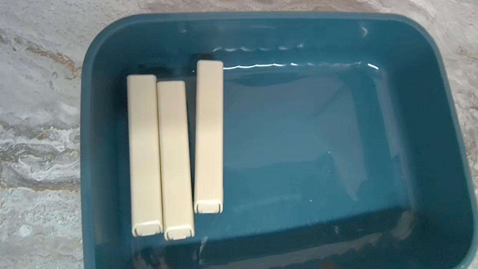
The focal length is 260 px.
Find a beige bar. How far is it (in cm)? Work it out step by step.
Location: (171, 90)
Edges: (160, 161), (189, 159)
Apparent size = √((189 - 160)² + (161 - 159)²) = 29 px
Actual size ≈ 2.6 cm
Depth = focal length × actual size / apparent size = 260 × 2.6 / 29 = 23.3 cm
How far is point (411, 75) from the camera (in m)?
0.287
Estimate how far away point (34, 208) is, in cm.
24.5
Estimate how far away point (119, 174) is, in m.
0.244
